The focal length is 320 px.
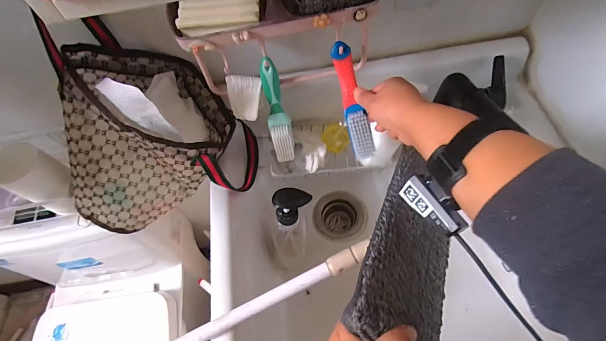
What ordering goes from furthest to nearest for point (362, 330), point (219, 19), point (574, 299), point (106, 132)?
1. point (106, 132)
2. point (219, 19)
3. point (362, 330)
4. point (574, 299)

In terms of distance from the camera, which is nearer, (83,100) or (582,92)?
(83,100)

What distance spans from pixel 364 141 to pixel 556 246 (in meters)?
0.257

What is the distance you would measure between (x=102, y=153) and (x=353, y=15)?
0.390 metres

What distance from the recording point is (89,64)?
0.451 meters

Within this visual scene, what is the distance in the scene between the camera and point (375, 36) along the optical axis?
20.19 inches

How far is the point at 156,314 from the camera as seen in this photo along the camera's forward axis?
758 mm

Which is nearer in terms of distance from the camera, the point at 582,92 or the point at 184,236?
the point at 582,92

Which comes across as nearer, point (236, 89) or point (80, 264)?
point (236, 89)

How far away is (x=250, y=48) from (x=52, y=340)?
2.689ft

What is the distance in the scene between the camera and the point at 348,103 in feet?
1.403

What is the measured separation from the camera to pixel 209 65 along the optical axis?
430 millimetres

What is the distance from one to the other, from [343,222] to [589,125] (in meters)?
0.478

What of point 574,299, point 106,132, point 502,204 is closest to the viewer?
point 574,299

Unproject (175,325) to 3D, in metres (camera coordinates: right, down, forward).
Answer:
(-0.305, 0.370, 0.773)

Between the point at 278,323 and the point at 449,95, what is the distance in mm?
505

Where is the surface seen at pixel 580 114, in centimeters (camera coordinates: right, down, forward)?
(41.1, -8.3, 48.0)

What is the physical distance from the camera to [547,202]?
0.208 meters

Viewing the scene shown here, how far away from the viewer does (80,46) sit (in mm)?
426

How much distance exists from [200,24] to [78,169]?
28.1cm

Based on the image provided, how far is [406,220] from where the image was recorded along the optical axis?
1.208ft

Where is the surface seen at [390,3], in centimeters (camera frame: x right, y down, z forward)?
(13.0, -24.9, 48.1)

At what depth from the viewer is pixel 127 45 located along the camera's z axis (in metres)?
0.470
